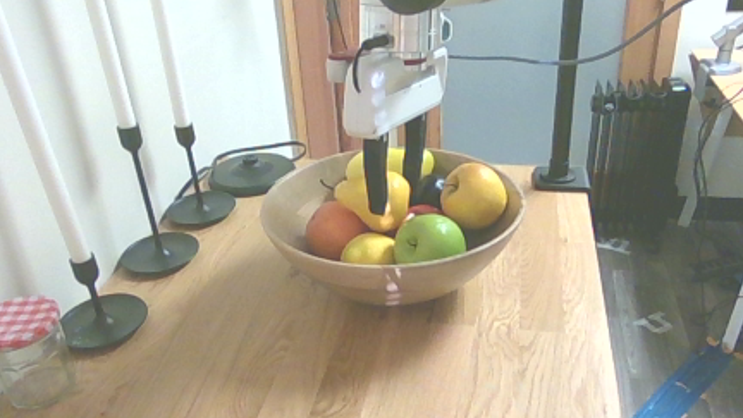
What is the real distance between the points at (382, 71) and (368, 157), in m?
0.102
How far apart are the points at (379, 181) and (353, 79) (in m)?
0.128
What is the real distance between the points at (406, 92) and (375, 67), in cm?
8.0
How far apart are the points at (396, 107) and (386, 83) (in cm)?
3.5
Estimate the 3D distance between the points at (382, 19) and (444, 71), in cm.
15.0
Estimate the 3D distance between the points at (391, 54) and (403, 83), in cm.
3.8
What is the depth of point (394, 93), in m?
0.707
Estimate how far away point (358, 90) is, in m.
0.669
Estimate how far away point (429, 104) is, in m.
0.799
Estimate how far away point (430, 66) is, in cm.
79.0
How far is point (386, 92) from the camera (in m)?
0.694
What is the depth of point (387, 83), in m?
0.694
